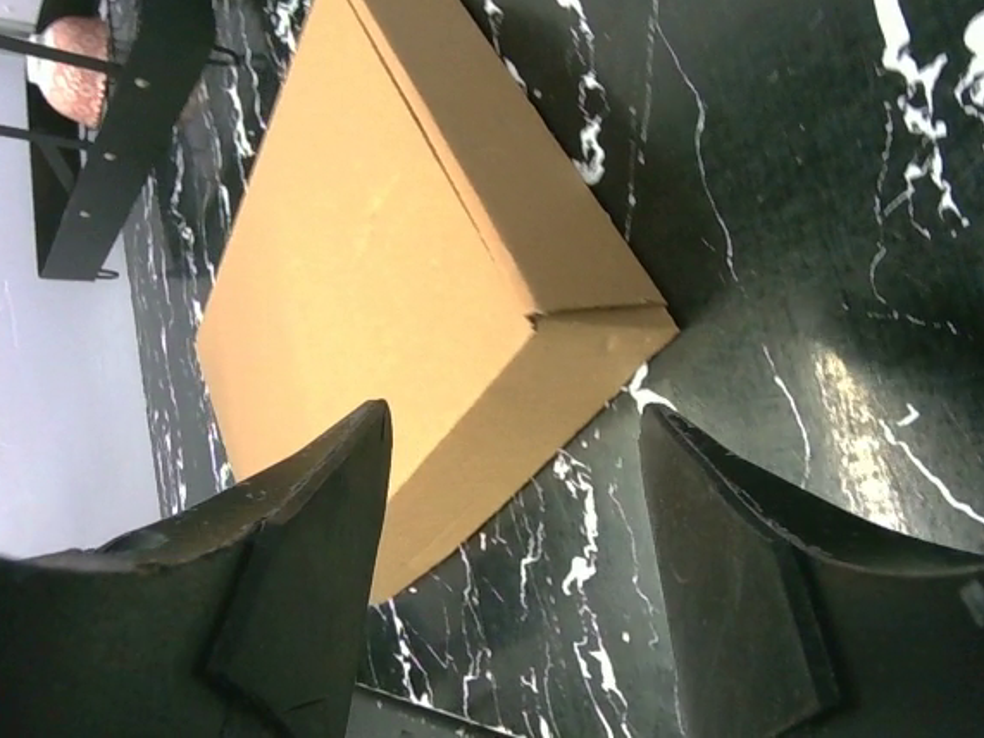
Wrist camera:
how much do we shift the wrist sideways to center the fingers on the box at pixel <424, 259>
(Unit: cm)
left 3.0

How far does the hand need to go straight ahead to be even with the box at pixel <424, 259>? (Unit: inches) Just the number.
3.3

